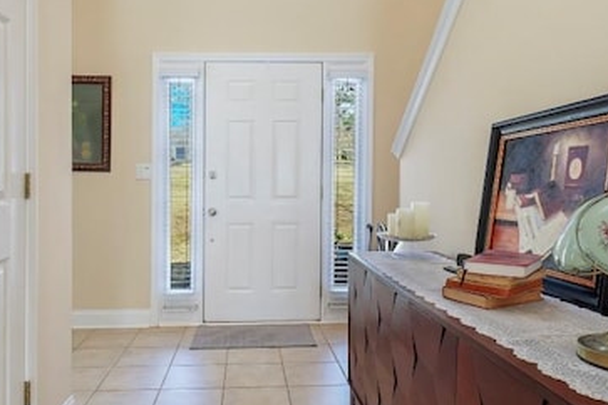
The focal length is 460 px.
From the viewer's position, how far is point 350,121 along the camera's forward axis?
12.1 feet

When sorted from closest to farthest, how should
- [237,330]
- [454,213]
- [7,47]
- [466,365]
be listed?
[466,365]
[7,47]
[454,213]
[237,330]

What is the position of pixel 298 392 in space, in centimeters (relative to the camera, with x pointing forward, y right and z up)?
(238, -3, -99)

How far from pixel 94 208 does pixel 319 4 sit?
2.32 meters

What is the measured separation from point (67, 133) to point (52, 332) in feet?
2.77

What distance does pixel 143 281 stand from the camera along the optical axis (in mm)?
3464

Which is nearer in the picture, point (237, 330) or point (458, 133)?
point (458, 133)

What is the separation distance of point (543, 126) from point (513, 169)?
0.17 metres

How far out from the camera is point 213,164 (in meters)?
3.51

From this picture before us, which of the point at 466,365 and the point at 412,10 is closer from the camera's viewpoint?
the point at 466,365

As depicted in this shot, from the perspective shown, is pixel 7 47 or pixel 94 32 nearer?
pixel 7 47

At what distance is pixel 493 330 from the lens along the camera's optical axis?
0.95 meters

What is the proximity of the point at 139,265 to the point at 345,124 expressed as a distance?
194 cm

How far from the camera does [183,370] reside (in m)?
2.63

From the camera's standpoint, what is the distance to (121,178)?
344cm

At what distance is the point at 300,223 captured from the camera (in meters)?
3.61

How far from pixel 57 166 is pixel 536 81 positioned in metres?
1.78

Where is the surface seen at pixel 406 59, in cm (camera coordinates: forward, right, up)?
(371, 78, 111)

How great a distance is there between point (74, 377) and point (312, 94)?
2510 mm

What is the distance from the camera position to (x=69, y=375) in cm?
194

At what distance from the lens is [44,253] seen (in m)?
1.72

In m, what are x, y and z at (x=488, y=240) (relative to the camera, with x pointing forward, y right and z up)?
(1.59, 0.61, -0.13)

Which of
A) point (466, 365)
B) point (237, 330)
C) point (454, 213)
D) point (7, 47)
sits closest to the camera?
point (466, 365)
